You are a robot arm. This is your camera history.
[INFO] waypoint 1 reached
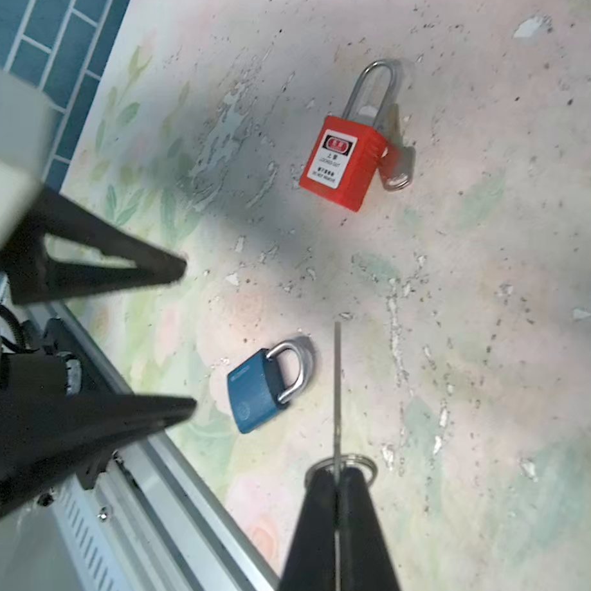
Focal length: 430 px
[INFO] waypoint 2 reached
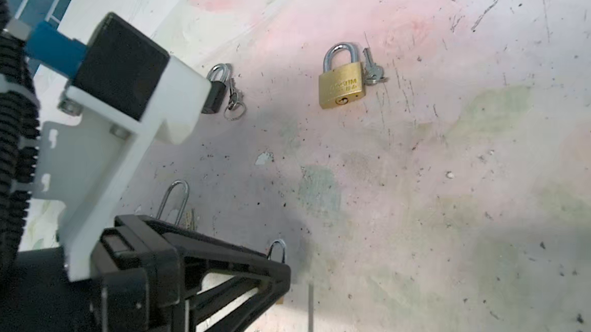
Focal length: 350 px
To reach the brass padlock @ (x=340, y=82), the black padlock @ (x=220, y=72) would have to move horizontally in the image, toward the right.
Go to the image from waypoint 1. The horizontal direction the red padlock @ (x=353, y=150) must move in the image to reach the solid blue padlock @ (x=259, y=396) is left.
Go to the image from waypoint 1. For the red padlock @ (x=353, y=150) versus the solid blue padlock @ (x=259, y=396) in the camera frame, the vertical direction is up.
